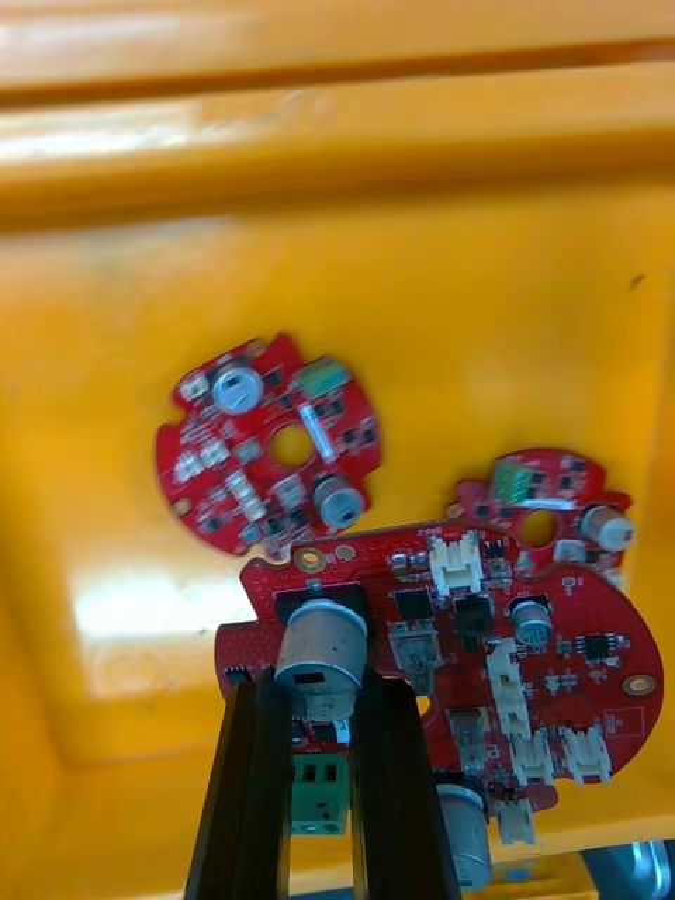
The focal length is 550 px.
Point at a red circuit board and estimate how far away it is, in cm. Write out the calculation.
Position in the image: (225, 483)
Endpoints: (168, 499), (368, 399)
Size in the image = √((368 - 168)² + (499 - 399)²) = 224 px
Physical size ≈ 9.0 cm
Depth = focal length · physical size / size in the image = 550 · 9.0 / 224 = 22.1 cm
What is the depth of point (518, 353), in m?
0.227
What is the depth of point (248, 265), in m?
0.204
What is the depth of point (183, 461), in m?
0.215
